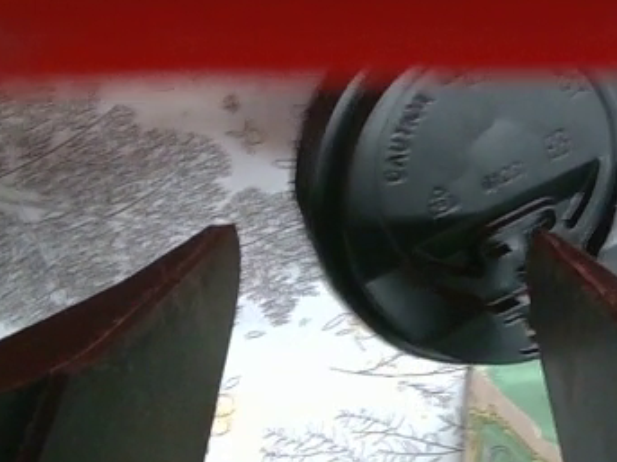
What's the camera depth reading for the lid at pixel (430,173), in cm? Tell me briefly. It's 15.0 cm away.
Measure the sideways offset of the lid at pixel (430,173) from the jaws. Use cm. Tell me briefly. Maybe 1.0 cm to the right.
